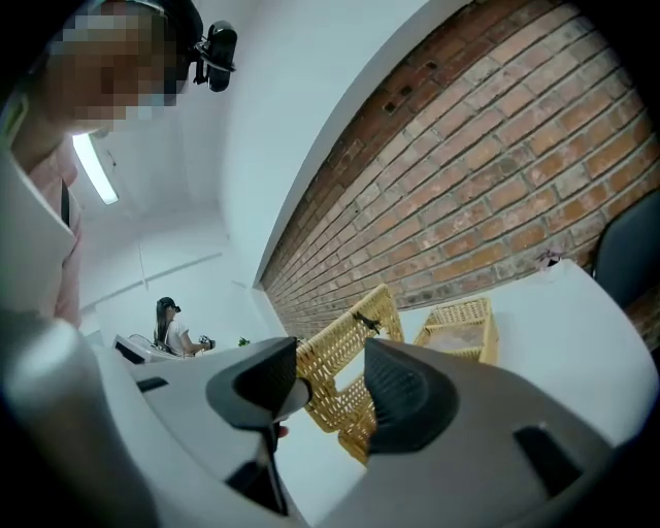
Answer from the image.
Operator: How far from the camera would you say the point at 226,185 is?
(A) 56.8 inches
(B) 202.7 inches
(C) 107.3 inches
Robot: (A) 56.8 inches
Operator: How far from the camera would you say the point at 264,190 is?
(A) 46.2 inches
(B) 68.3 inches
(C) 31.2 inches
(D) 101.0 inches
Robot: (C) 31.2 inches
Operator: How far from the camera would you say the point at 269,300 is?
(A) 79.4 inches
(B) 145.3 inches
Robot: (A) 79.4 inches
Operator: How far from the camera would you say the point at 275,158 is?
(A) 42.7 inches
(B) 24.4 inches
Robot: (B) 24.4 inches
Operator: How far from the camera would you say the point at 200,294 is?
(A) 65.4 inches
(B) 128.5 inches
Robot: (A) 65.4 inches
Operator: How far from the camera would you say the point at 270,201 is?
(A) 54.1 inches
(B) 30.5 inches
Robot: (B) 30.5 inches
